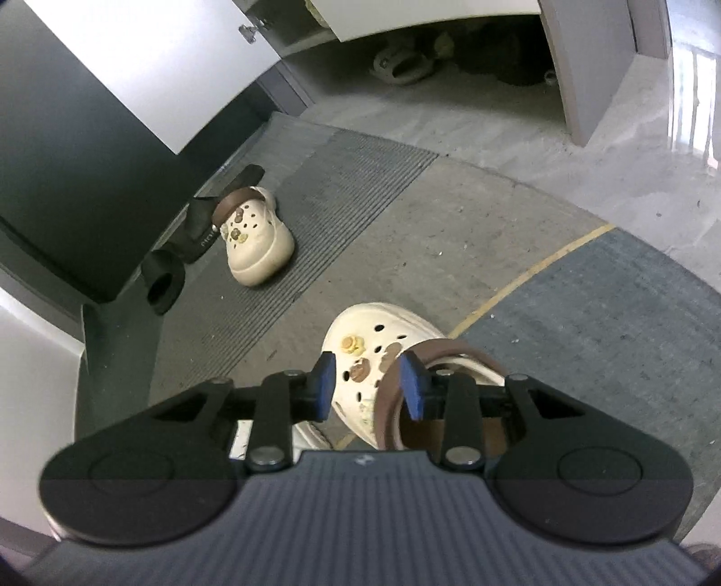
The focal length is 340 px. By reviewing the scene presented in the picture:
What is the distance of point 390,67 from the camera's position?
596 mm

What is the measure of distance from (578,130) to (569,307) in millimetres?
221

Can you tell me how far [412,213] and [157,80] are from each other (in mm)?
749

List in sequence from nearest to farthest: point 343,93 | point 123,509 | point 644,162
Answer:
point 123,509, point 644,162, point 343,93

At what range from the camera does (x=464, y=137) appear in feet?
1.337

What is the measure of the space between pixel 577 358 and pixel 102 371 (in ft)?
3.377

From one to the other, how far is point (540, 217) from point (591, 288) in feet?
0.298

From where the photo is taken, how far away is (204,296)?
1.760 feet

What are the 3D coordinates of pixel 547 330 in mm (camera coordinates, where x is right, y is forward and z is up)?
(140, 234, -34)

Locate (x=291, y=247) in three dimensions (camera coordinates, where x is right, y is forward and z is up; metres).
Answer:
(-0.104, 0.447, 0.054)

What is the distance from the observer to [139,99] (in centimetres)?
59.5

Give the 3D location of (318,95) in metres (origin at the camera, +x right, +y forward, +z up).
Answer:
(-0.136, 0.816, 0.531)

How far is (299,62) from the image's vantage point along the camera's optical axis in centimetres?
74.0

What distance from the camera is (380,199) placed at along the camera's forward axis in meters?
0.420

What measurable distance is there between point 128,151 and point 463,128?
934 millimetres

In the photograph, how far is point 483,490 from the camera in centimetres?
4.9

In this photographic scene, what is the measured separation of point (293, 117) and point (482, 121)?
1.931 feet

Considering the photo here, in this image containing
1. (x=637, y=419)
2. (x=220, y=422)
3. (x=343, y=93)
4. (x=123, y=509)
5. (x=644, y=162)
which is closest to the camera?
(x=123, y=509)

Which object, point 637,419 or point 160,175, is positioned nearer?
point 637,419

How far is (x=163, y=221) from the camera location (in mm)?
924

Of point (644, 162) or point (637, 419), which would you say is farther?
point (644, 162)

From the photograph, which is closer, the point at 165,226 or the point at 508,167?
the point at 508,167

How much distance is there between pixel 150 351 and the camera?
56.2 cm
